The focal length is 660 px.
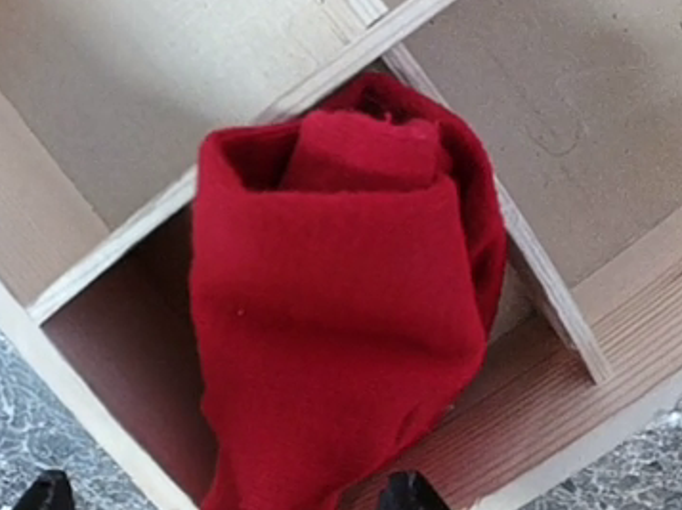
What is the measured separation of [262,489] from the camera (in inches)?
3.62

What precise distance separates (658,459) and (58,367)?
6.29 inches

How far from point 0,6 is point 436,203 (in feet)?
0.383

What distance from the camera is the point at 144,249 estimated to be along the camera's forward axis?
147 millimetres

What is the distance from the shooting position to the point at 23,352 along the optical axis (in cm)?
10.1

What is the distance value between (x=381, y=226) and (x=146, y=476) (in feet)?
0.208

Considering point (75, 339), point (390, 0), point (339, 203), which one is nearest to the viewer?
point (339, 203)

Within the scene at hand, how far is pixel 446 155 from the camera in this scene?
0.089 m

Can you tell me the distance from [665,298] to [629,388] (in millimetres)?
26

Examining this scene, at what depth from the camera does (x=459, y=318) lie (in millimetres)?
86

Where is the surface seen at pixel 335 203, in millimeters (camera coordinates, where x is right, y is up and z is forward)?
(-1, 6, 82)

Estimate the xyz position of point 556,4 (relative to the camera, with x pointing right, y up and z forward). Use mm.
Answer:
(50, 56, 136)

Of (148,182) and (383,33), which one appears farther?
(148,182)

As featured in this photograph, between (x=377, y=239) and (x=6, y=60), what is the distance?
0.108 meters

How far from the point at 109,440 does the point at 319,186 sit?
0.059 metres

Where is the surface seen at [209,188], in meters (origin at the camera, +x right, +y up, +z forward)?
(-0.017, 0.009, 0.085)

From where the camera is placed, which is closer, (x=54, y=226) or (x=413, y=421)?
(x=413, y=421)

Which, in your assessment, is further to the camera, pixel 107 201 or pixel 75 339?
pixel 107 201

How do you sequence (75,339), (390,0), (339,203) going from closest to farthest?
(339,203) < (75,339) < (390,0)

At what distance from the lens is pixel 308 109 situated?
0.094m

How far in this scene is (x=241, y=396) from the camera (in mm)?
91

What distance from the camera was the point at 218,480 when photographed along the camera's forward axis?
0.324ft

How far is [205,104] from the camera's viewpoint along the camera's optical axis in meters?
0.141
